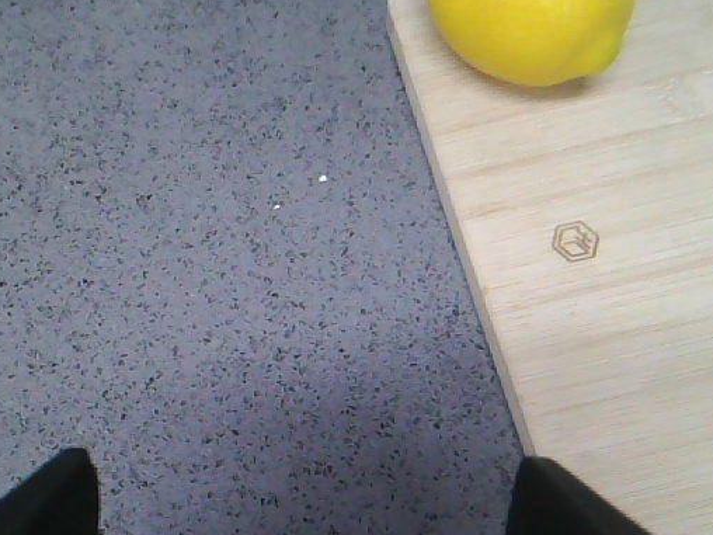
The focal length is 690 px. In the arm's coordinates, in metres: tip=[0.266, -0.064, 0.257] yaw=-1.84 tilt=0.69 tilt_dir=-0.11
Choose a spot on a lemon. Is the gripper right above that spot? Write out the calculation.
Lemon: at (539, 41)
Where the gripper would land: (343, 523)
Gap right in the image: about 0.070 m
Gap up in the image: about 0.164 m
Image right, in the arm's axes = (cos(yaw), sin(yaw)) = (cos(-1.84), sin(-1.84)) = (-0.266, -0.964)
Image up, in the arm's axes = (-sin(yaw), cos(yaw)) = (0.964, -0.266)
Move = gap right * image right + gap up * image up = 0.070 * (-0.266, -0.964) + 0.164 * (0.964, -0.266) = (0.139, -0.111) m
New position = tip + move = (0.266, -0.064) + (0.139, -0.111) = (0.405, -0.175) m
Length of the move = sqrt(0.139^2 + (-0.111)^2) = 0.178 m
Lined up (within 0.02 m)? 0.178 >= 0.02, so no
